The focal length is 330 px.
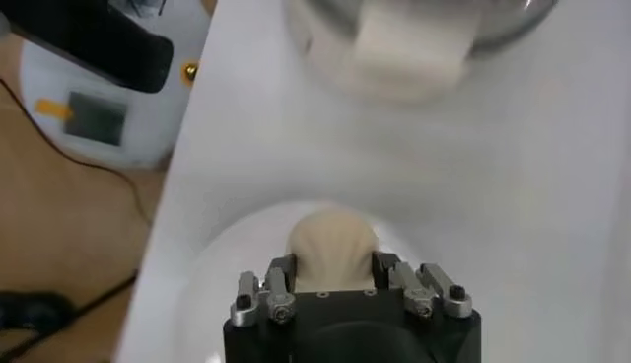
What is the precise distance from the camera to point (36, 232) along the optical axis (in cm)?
107.4

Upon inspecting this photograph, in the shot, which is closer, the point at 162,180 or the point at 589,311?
the point at 589,311

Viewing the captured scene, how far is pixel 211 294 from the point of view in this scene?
386 mm

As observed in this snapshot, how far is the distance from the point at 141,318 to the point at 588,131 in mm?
644

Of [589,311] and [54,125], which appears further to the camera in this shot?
[54,125]

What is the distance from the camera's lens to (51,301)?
1.012m

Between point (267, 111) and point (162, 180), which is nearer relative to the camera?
point (267, 111)

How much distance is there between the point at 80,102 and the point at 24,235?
1.792 feet

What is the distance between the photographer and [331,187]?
422 mm

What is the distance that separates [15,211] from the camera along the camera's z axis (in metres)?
1.074

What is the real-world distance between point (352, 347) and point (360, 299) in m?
0.035

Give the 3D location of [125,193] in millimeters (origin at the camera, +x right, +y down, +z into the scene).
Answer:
(-660, 21, 1105)

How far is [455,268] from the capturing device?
0.425 meters

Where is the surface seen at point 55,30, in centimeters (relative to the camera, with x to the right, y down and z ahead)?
(-55.7, -33.4, 68.2)

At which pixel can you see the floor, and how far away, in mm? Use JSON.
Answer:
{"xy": [68, 247], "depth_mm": 1078}

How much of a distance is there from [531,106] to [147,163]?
0.921 metres

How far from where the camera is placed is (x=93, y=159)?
91.6 centimetres

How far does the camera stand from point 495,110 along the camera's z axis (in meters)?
0.452
